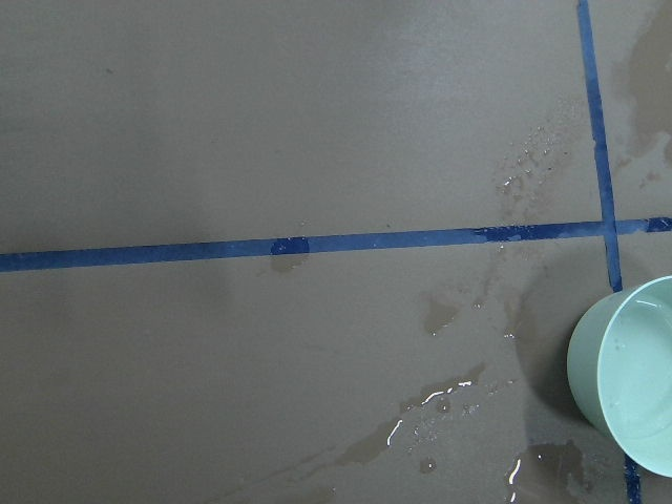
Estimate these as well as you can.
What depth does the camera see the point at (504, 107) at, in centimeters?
33 cm, roughly.
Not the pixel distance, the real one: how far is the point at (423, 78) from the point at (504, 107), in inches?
approx 2 in
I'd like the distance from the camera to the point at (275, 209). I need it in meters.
I'd say 0.30 m.
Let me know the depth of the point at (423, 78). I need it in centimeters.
32 cm from the camera.
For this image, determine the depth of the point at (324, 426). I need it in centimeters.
It's roughly 29 cm from the lens.
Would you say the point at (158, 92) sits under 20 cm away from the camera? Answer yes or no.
no
